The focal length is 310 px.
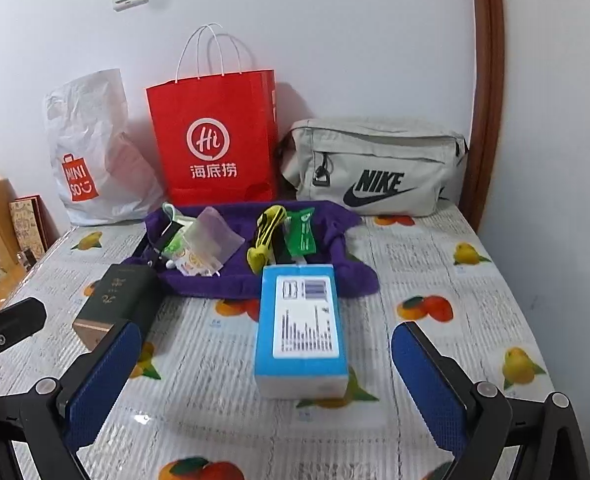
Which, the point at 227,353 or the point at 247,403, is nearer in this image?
the point at 247,403

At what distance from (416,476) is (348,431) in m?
0.088

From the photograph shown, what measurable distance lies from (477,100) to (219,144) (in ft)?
1.971

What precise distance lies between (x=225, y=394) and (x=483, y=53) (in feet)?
2.619

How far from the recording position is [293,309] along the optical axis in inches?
12.75

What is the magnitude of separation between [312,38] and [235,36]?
0.160 meters

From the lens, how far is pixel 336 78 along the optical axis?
22.93 inches

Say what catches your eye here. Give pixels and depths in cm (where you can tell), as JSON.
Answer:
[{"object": "green snack packet", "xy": [303, 234], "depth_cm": 45.1}, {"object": "purple cloth", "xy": [330, 256], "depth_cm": 45.4}, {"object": "clear plastic pouch", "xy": [219, 236]}, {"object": "yellow-and-black pouch", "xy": [268, 236], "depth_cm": 41.6}, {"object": "blue tissue pack", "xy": [303, 330], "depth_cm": 30.1}, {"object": "red paper bag", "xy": [214, 142], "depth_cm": 53.6}]

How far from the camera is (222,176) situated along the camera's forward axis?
1.889 feet

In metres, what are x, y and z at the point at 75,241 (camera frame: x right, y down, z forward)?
(-0.471, 0.006, 0.534)

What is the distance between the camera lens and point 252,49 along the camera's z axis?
547 millimetres

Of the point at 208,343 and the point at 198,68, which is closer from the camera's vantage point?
the point at 208,343

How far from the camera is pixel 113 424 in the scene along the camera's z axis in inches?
9.64

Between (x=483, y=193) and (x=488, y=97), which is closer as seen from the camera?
(x=488, y=97)

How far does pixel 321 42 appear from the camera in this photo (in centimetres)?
53.9

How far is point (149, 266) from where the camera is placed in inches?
14.94

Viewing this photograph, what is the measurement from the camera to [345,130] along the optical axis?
528 mm

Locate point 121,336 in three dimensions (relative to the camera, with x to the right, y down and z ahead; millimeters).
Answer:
(-60, 34, 91)
